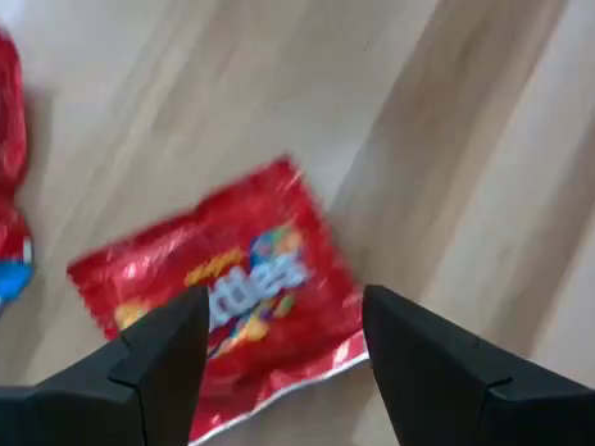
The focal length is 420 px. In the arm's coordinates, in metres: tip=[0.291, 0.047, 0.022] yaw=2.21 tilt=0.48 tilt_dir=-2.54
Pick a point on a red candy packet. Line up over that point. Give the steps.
Red candy packet: at (223, 301)
Going straight down, the gripper lands at: (282, 303)
Error right in the picture ≈ -0.019 m
Error up in the picture ≈ 0.001 m
Picture right, in the arm's axes = (cos(yaw), sin(yaw)) = (cos(2.21), sin(2.21)) = (-0.597, 0.803)
Picture up, in the arm's axes = (-sin(yaw), cos(yaw)) = (-0.803, -0.597)
Move = error right × picture right + error up × picture up = -0.019 × (-0.597, 0.803) + 0.001 × (-0.803, -0.597) = (0.011, -0.016) m
New position = tip + move = (0.291, 0.047) + (0.011, -0.016) = (0.302, 0.031) m
Distance to move = √(0.011² + (-0.016)²) = 0.019 m
Lined up to begin with (within 0.02 m)? 0.019 < 0.02, so yes
